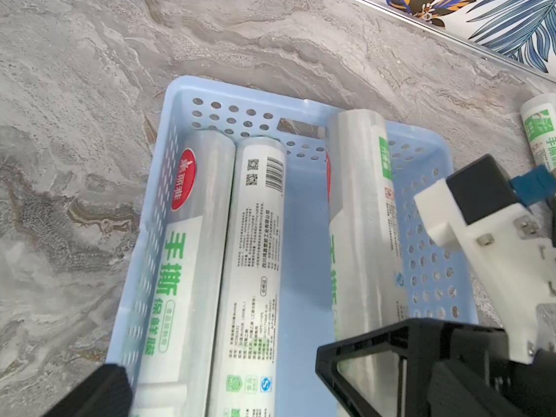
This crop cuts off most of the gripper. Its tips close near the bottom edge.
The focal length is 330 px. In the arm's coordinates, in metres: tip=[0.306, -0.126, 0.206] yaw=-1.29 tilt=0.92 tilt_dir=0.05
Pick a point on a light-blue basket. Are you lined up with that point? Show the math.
Light-blue basket: pixel (240, 111)
Where the gripper would land if it went straight down: (218, 366)
Offset right in the picture ≈ 0.002 m
Offset up in the picture ≈ 0.180 m
Picture right, in the arm's axes = (cos(yaw), sin(yaw)) = (cos(-1.29), sin(-1.29)) = (0.277, -0.961)
Picture up, in the arm's axes = (-sin(yaw), cos(yaw)) = (0.961, 0.277)
Move = offset right · picture right + offset up · picture up = 0.002 · (0.277, -0.961) + 0.180 · (0.961, 0.277) = (0.174, 0.048) m
Target = tip + move = (0.306, -0.126) + (0.174, 0.048) = (0.480, -0.078) m
Distance to move = √(0.174² + 0.048²) = 0.180 m
Lined up (within 0.02 m)? 0.180 ≥ 0.02, so no
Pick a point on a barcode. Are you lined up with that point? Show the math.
Barcode: pixel (273, 167)
Where the gripper would land if it went straight down: (218, 366)
Offset right in the picture ≈ 0.036 m
Offset up in the picture ≈ 0.146 m
Picture right, in the arm's axes = (cos(yaw), sin(yaw)) = (cos(-1.29), sin(-1.29)) = (0.277, -0.961)
Picture up, in the arm's axes = (-sin(yaw), cos(yaw)) = (0.961, 0.277)
Move = offset right · picture right + offset up · picture up = 0.036 · (0.277, -0.961) + 0.146 · (0.961, 0.277) = (0.150, 0.006) m
Target = tip + move = (0.306, -0.126) + (0.150, 0.006) = (0.456, -0.120) m
Distance to move = √(0.150² + 0.006²) = 0.150 m
Lined up (within 0.02 m)? 0.150 ≥ 0.02, so no
